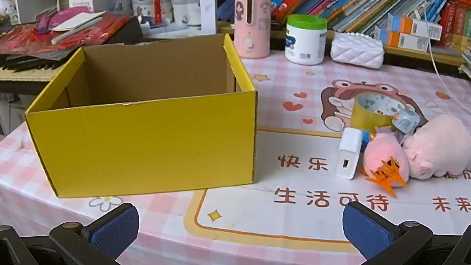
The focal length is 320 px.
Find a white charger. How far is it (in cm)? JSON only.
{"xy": [348, 152], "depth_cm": 35.6}
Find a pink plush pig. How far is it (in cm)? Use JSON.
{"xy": [439, 146], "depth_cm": 33.3}
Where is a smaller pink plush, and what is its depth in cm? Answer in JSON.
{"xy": [384, 157], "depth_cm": 34.1}
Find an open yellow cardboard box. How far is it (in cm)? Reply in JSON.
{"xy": [148, 133], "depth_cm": 30.3}
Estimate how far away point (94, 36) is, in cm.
70.6
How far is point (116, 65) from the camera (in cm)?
48.0
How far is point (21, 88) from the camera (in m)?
0.636
